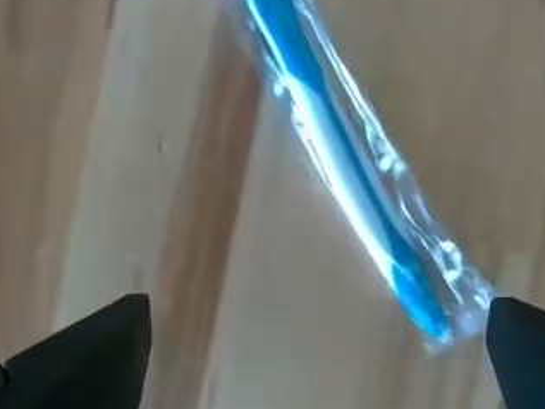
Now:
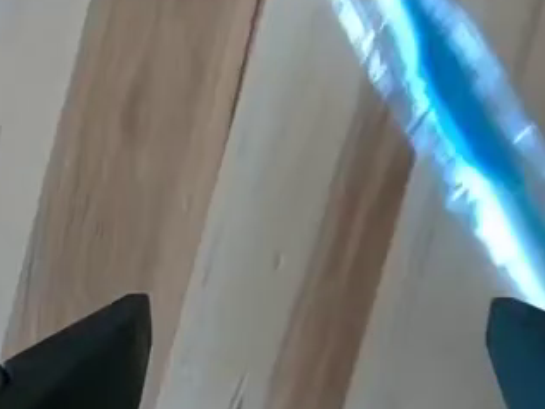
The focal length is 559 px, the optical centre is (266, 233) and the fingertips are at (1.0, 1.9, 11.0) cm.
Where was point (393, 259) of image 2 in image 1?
[257, 144]
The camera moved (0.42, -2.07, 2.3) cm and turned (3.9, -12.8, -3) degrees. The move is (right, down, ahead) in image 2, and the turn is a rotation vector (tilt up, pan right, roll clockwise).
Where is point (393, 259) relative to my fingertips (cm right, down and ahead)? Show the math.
In image 1: (257, 144)
Lens distortion: small
Without the rotation = (257, 144) rotated by (-3.9, 12.8, 3) degrees = (387, 184)
Parallax in y = 184 - 259 = -75 px
Pixels from centre = 184 - 233 = -49 px
Depth = (focal length × move down - pixels from centre × move ahead) / parallax = (559 × (-2.07) - (-49) × 2.3) / (-75) = (-1157.13 - (-112.7)) / (-75) = -1044.43 / (-75) = 13.9 cm
Right of the camera = (x - centre x) × depth / focal length = (393 - 266) × 13.9 / 559 = 3.2 cm
Down from the camera = (y - centre y) × depth / focal length = (259 - 233) × 13.9 / 559 = 0.6 cm
From the fingertips = (right, down, depth) - fingertips = (3.2, 0.6, 13.9) - (1.0, 1.9, 11.0) = (2.2, -1.3, 2.9) cm
Is that point where the fingertips would close? no
